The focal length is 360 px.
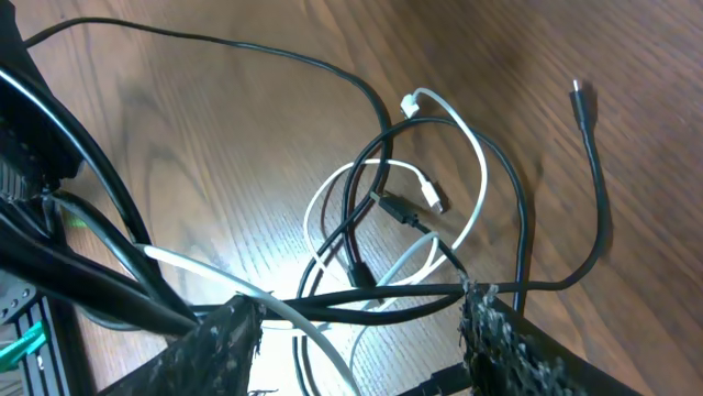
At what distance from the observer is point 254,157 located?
1.082ft

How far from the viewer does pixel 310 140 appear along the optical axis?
0.312 metres

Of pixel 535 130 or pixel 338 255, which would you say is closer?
pixel 535 130

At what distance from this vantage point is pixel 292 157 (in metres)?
0.315

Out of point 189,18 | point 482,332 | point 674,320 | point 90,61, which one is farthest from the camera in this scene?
point 90,61

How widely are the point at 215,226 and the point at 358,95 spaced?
176mm

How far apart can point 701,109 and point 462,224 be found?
6.23 inches

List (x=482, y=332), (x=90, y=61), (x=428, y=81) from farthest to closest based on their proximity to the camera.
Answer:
(x=90, y=61) > (x=428, y=81) > (x=482, y=332)

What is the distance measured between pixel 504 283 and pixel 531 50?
6.66 inches

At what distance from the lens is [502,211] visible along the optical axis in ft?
0.809

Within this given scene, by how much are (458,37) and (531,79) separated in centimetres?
6.6

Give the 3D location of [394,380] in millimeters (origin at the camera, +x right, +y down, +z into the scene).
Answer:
(33, 130, 252)

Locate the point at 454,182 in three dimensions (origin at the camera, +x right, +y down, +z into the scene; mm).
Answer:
(78, -10, 262)

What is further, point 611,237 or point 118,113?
point 118,113

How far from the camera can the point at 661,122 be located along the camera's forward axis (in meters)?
0.223

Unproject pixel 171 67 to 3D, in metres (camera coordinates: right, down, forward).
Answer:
(-0.195, -0.142, 0.392)

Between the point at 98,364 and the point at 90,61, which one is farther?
the point at 90,61

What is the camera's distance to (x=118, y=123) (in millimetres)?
407

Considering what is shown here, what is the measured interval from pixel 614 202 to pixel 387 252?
5.98 inches

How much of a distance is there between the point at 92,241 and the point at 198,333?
0.405 meters

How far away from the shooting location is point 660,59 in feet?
0.753

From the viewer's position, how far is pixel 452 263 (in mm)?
252

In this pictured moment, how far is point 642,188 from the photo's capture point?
221mm
